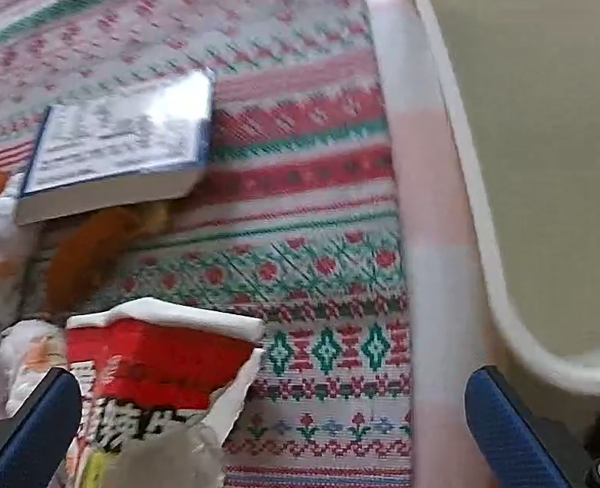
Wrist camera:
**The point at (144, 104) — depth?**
19.2cm or so.

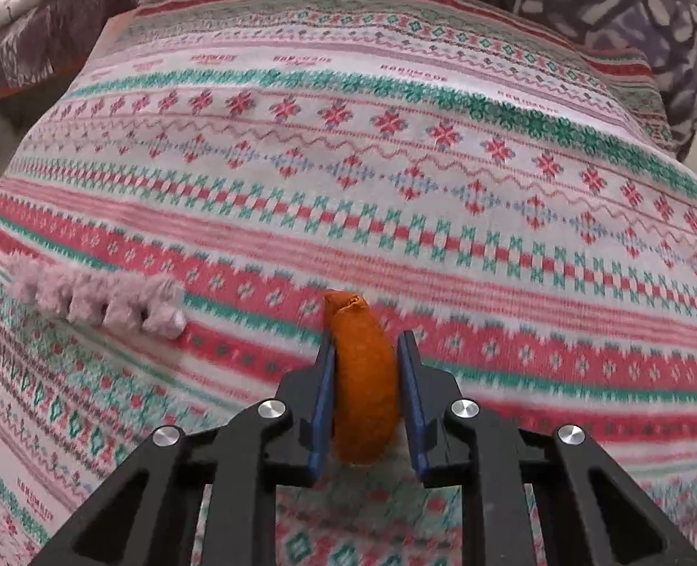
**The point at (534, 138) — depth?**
15.5cm or so.

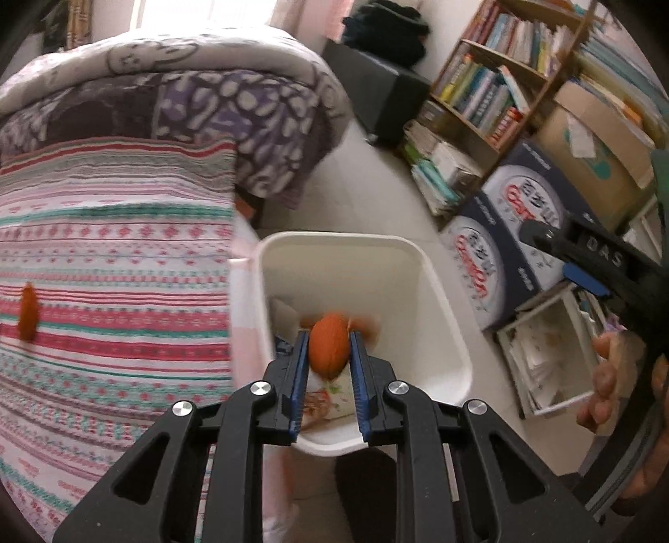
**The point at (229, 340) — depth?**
19.3cm or so.

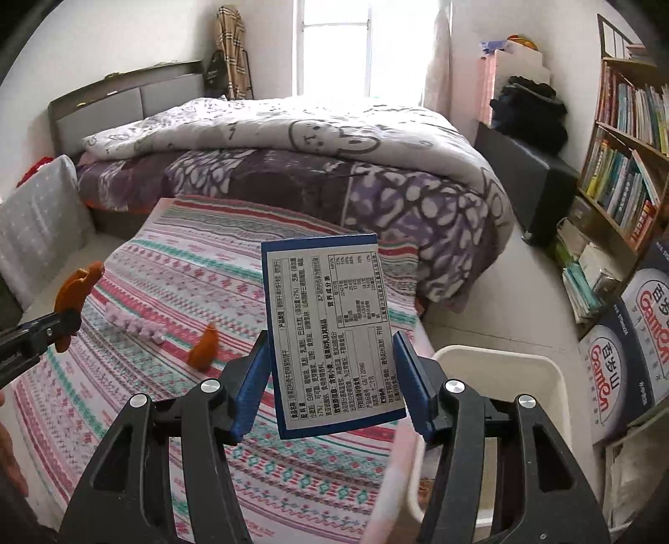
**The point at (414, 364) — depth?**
9.3cm or so.

